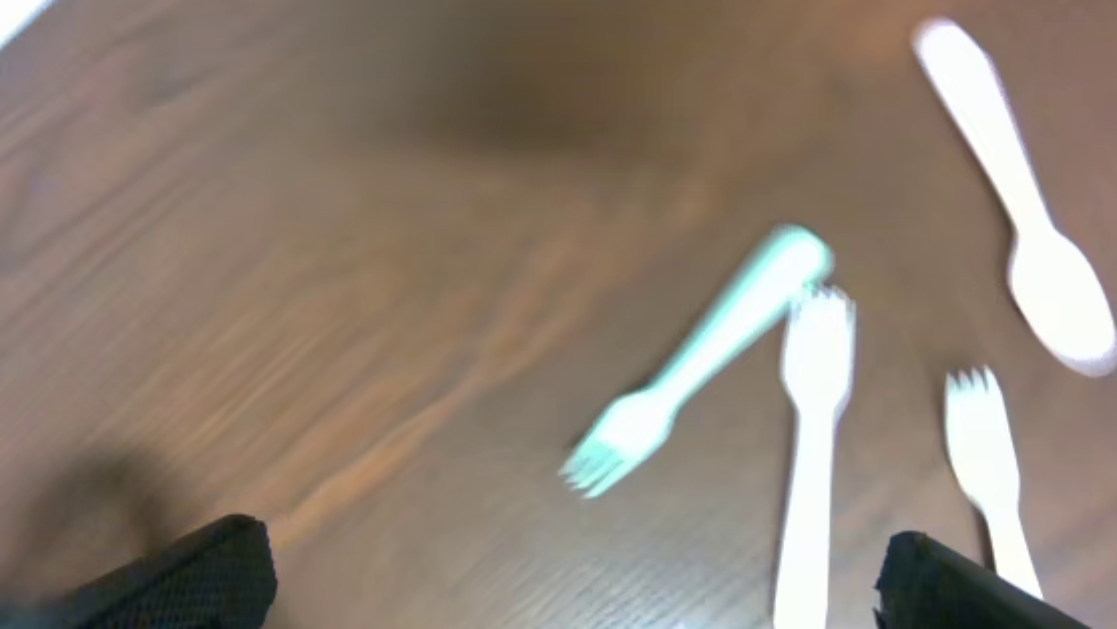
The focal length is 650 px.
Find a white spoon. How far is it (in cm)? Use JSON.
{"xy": [1061, 300], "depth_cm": 28.7}
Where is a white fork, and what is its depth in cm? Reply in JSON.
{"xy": [814, 350], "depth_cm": 30.2}
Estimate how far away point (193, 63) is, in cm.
36.2
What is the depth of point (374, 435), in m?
0.33
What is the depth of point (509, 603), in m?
0.32
